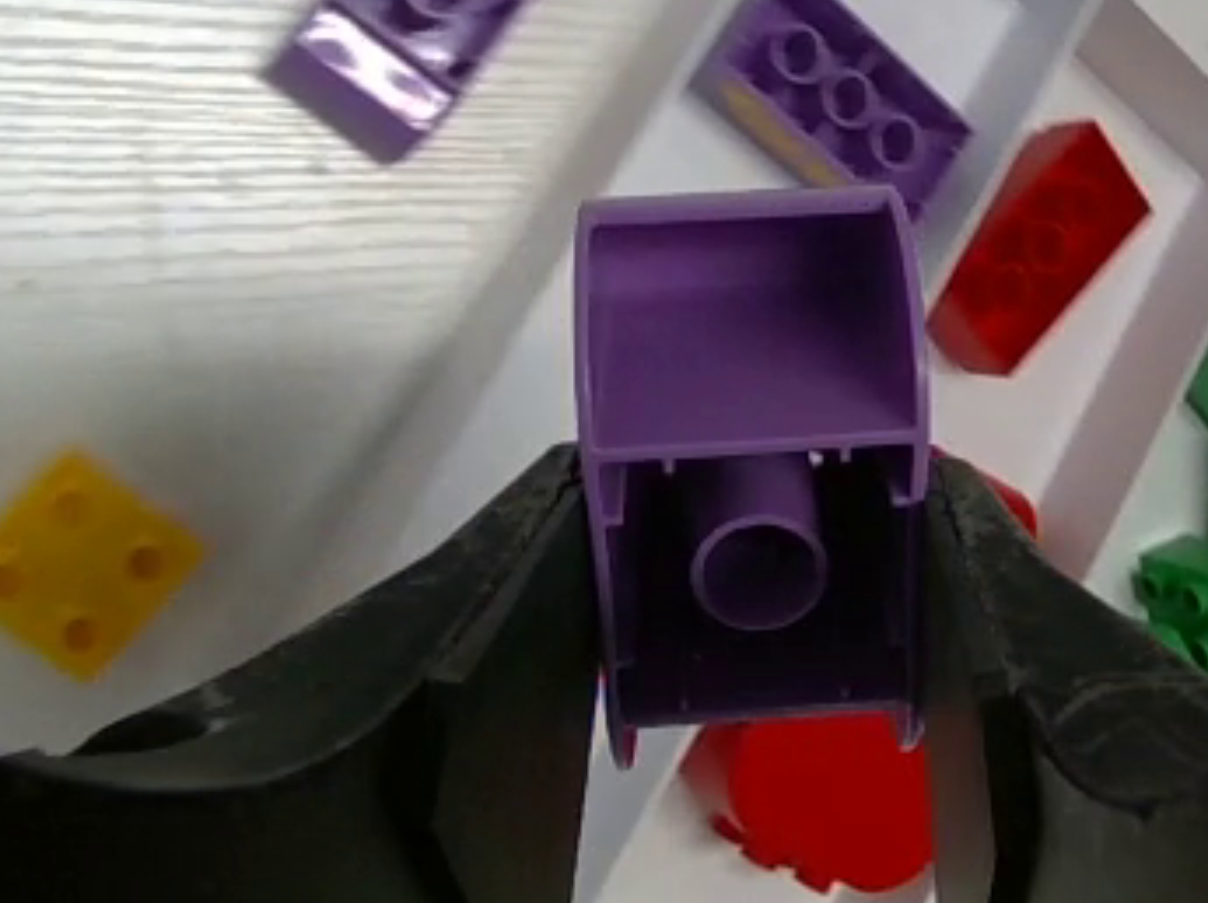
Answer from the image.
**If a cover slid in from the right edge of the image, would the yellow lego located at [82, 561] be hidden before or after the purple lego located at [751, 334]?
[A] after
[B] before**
[A]

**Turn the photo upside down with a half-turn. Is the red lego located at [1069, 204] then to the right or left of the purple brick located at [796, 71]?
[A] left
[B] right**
[A]

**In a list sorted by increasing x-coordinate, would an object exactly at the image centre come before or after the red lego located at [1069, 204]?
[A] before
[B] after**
[A]

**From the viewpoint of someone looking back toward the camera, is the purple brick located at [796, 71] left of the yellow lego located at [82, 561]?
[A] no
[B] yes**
[B]

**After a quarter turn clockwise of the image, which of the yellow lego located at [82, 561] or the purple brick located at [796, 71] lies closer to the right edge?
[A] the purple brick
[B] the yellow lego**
[A]

